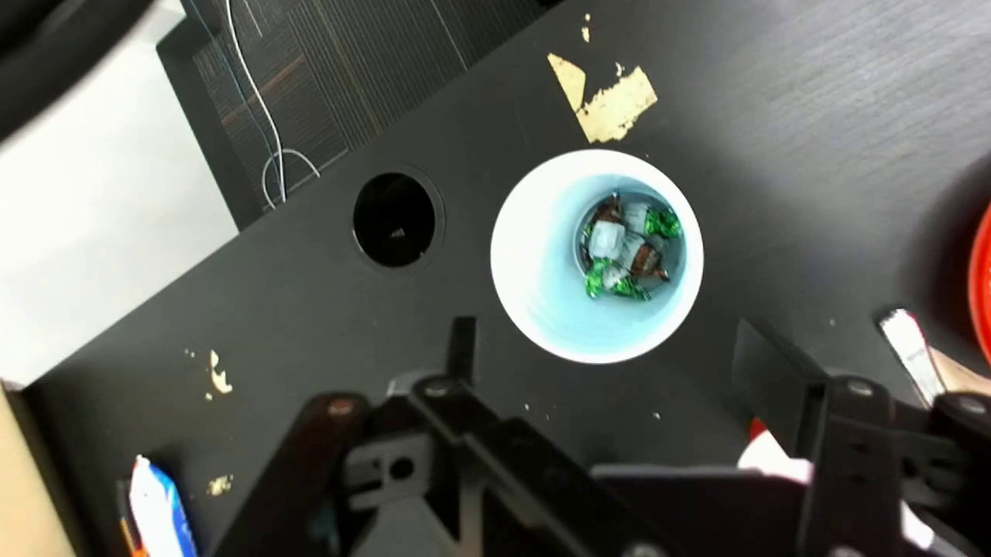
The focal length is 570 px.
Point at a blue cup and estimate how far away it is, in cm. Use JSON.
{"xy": [604, 329], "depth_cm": 29.6}
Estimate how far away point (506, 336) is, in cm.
40.4
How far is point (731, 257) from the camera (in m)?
0.343
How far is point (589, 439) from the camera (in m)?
0.390
